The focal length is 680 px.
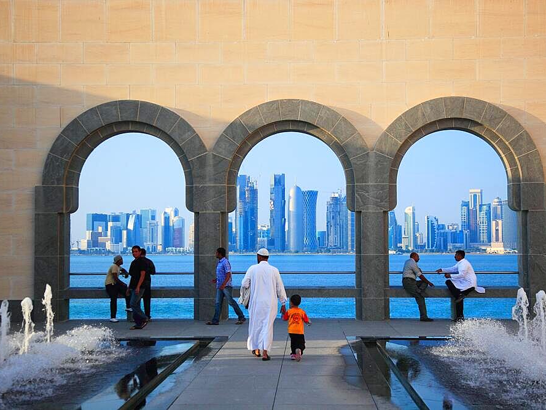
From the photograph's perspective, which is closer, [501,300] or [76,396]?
[76,396]

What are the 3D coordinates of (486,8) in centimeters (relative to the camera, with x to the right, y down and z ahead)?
(507, -467, 1612)

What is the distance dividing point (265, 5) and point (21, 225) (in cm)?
779

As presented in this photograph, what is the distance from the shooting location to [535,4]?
16092 millimetres

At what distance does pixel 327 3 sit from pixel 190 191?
553 centimetres

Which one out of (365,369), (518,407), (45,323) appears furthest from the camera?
(45,323)

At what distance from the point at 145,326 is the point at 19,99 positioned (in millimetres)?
6231

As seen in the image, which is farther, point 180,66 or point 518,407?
point 180,66

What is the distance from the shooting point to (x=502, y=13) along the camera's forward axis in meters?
16.1

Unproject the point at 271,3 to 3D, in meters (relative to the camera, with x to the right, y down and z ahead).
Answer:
(-0.04, -4.80, 16.25)

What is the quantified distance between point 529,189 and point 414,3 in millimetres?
5145

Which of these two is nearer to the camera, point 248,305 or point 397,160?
point 248,305

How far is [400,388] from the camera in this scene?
889 centimetres

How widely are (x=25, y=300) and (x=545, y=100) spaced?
12.4 metres

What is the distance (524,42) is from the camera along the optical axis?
632 inches

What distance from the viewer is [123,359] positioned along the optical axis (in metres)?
11.1

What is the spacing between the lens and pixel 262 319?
11.3 meters

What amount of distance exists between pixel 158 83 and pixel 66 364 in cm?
779

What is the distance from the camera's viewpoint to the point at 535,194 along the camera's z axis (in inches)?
620

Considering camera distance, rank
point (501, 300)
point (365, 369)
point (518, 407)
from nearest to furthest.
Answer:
1. point (518, 407)
2. point (365, 369)
3. point (501, 300)

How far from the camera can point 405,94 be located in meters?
16.1

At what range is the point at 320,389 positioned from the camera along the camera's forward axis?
8.94m

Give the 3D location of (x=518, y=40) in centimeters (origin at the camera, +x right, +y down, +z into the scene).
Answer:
(581, -389, 1605)
